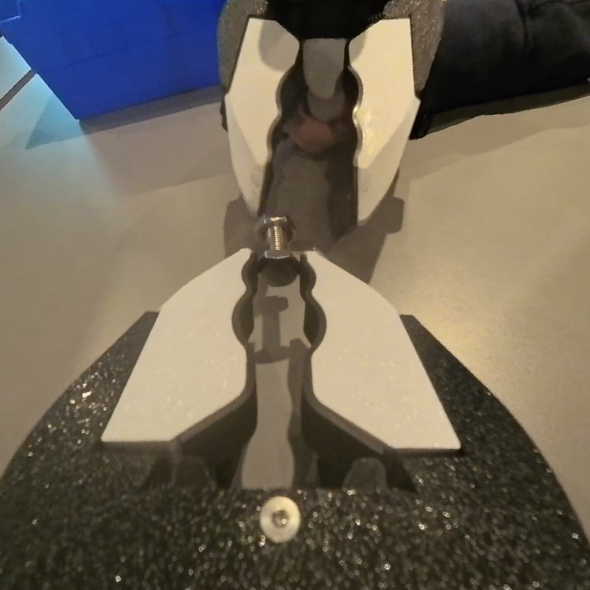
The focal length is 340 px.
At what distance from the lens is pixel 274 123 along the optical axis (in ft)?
0.466

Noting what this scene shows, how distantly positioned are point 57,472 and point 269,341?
0.124m

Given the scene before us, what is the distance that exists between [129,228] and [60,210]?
75 millimetres

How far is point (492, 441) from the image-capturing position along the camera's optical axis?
6.8 cm

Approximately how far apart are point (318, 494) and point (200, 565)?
19 millimetres

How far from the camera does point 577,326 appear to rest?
0.530 ft

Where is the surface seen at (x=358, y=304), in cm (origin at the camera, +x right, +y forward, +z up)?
(1.8, 10.0, -0.2)

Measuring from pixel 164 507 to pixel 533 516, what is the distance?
0.187 feet

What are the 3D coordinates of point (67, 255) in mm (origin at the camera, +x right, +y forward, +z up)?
(-162, 234, 29)

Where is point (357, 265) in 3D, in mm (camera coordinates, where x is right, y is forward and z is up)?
(35, 196, 18)

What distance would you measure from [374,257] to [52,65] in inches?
13.26

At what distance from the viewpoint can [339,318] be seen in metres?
0.095

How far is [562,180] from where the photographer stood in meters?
0.208

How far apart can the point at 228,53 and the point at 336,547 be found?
181mm

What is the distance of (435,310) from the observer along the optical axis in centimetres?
17.5

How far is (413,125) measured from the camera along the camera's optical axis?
0.253 metres

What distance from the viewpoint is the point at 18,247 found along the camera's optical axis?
0.808 feet

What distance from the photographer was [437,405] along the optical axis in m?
0.074
